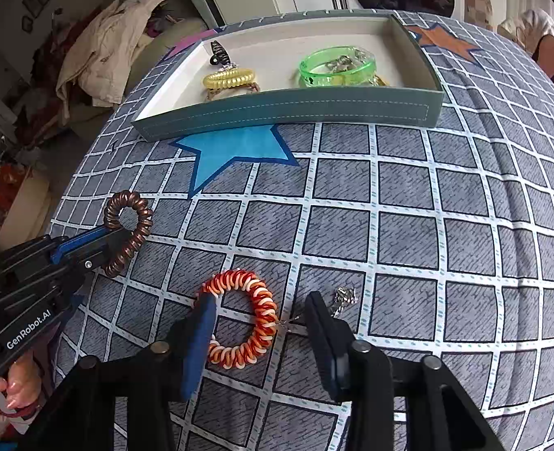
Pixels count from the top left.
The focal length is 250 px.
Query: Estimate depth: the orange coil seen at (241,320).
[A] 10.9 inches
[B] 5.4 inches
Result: B
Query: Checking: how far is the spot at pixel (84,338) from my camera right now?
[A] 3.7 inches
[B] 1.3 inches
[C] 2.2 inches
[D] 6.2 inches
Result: D
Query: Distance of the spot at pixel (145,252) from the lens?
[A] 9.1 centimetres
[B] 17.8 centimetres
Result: B
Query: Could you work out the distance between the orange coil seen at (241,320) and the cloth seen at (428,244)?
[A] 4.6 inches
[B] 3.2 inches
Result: A
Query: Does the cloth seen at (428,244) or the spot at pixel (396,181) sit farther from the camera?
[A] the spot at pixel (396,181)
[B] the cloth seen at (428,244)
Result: A
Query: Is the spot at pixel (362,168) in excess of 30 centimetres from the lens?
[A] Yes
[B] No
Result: B
